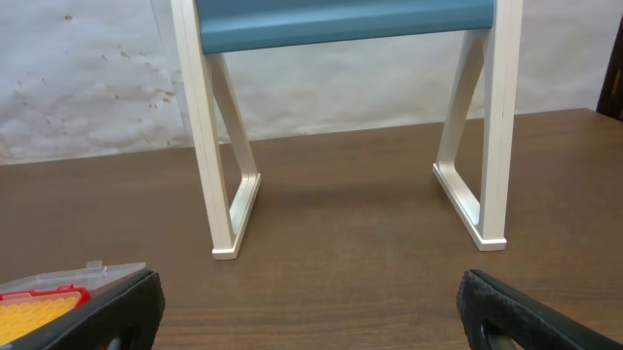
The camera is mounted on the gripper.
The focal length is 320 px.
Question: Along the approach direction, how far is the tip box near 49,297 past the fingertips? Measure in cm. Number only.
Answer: 10.1

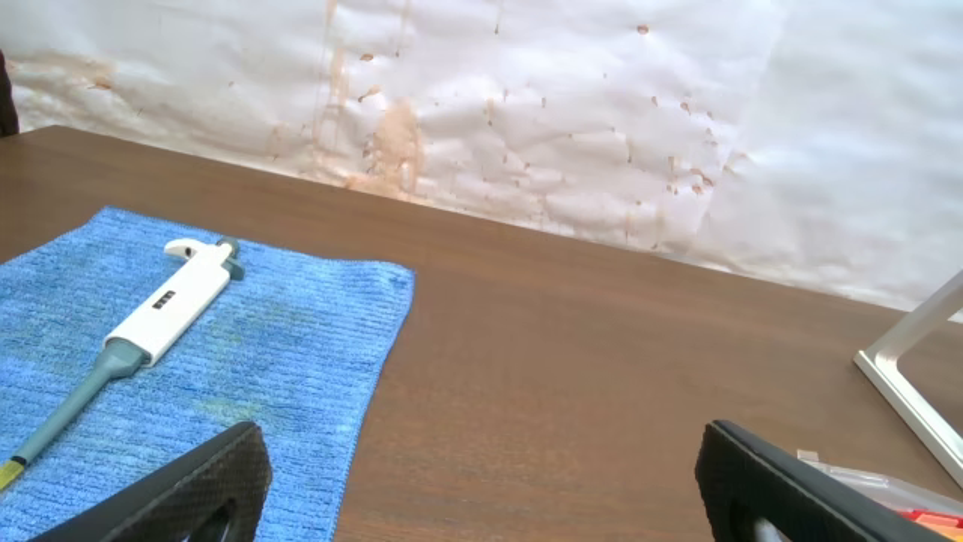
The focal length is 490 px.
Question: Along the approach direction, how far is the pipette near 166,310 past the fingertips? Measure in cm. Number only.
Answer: 20.1

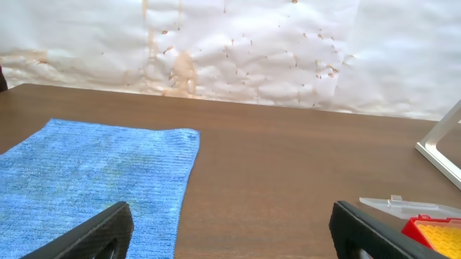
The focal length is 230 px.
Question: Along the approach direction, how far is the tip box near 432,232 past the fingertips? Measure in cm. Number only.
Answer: 11.1

